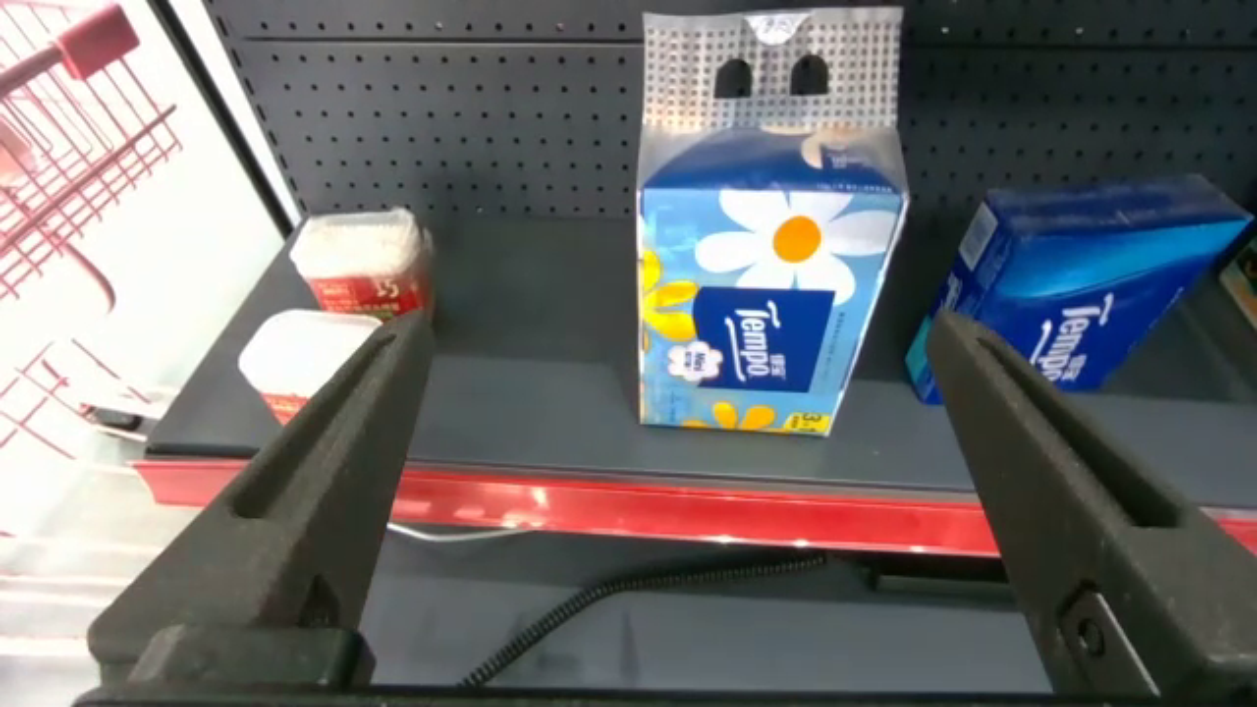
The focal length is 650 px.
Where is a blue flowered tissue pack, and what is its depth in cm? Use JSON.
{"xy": [770, 160], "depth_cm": 32.7}
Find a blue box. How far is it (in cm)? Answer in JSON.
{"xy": [770, 207], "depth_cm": 32.4}
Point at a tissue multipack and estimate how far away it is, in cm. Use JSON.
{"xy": [1081, 258], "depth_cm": 38.3}
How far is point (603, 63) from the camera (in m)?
0.530
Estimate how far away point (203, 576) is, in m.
0.070
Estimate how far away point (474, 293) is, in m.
0.570
